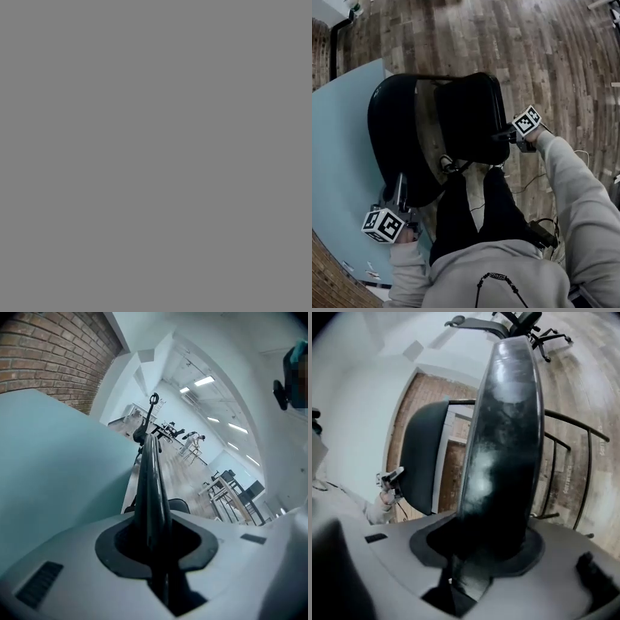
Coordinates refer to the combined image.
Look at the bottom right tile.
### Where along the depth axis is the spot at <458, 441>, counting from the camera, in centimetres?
114.5 cm

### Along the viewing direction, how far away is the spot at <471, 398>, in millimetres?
1212 mm

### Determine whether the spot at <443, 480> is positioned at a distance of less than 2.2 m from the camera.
yes

